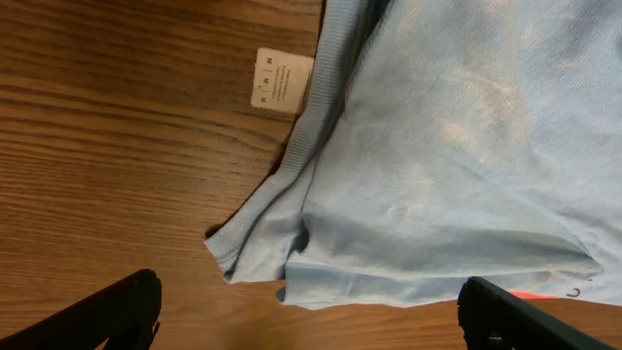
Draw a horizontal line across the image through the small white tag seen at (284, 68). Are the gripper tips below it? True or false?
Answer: True.
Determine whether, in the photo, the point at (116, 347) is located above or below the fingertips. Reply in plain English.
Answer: In the photo, the point at (116, 347) is below the fingertips.
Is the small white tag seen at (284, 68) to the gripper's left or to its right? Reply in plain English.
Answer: Aligning the TCP with the small white tag seen at (284, 68) requires a shift to the left.
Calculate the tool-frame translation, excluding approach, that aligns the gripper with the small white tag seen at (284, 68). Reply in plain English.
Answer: In gripper coordinates, pointing the fingers straight at the small white tag seen at (284, 68) calls for a shift of 11 millimetres left and 54 millimetres up.
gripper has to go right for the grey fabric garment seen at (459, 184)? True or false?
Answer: True
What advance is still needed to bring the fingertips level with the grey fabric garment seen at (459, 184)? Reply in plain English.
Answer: The forward offset of the grey fabric garment seen at (459, 184) from the gripper's fingertips along the approach axis is 92 millimetres.
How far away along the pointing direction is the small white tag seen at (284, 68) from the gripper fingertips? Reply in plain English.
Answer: For the fingertips to be even with the small white tag seen at (284, 68), the arm must advance 72 millimetres.
